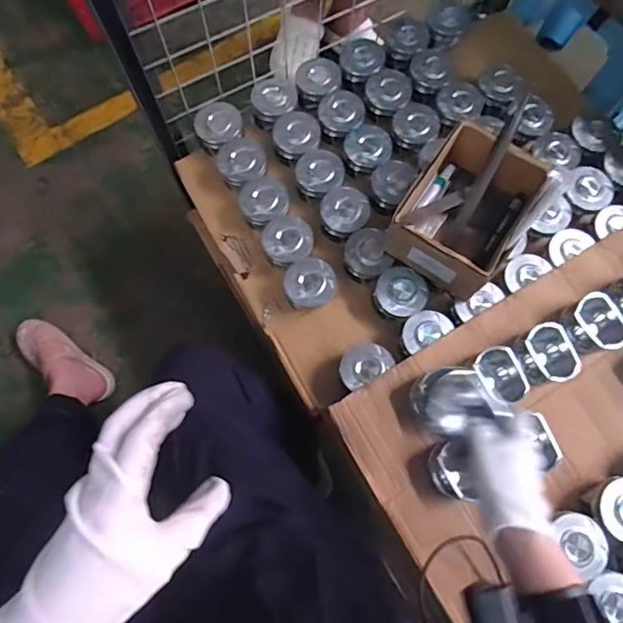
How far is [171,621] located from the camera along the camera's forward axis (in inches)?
18.26

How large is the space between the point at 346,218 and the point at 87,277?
70.9 cm

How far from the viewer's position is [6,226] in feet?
3.778

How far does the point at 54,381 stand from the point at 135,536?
29.97 inches

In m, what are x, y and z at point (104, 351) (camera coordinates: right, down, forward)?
(-0.461, 0.090, 1.076)

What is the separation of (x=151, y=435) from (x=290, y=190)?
1.788 ft

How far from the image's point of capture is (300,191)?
0.774 metres

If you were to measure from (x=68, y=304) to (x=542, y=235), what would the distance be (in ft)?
3.238

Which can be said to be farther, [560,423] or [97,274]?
[97,274]

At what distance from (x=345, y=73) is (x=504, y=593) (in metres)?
0.755

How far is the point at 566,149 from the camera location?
2.476 ft

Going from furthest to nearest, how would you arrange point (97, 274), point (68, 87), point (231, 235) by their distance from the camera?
point (68, 87), point (97, 274), point (231, 235)

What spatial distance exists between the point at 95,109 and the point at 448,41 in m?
0.905

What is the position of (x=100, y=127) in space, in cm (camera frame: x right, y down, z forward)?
(-54.0, -47.1, 123.7)

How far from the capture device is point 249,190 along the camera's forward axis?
735 millimetres

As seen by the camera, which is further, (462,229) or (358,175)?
(358,175)

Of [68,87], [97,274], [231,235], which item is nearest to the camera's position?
[231,235]

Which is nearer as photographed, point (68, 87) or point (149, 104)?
point (149, 104)

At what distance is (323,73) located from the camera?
0.789 meters

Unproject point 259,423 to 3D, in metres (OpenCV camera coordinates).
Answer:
(-0.063, 0.135, 0.584)

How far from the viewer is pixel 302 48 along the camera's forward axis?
32.55 inches

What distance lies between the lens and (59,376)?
0.951m

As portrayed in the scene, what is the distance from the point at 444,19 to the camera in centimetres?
81.9
